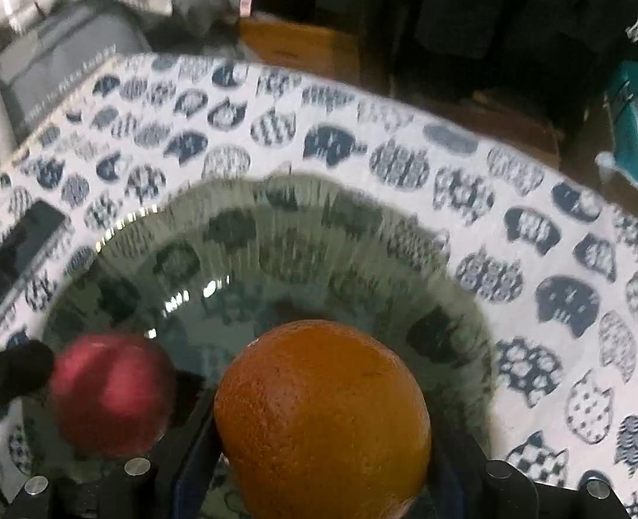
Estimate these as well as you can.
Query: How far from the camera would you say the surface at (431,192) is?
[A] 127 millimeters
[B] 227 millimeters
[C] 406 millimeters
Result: B
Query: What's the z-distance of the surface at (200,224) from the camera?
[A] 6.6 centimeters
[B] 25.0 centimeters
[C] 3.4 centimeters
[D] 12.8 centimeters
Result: B
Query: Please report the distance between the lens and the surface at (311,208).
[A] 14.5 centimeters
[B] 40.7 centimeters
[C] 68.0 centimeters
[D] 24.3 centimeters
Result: D
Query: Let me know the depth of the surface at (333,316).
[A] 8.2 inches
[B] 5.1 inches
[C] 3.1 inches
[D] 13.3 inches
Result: A
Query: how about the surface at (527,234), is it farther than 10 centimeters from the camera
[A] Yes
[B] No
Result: A
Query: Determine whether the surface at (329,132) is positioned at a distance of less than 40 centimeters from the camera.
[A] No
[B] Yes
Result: B
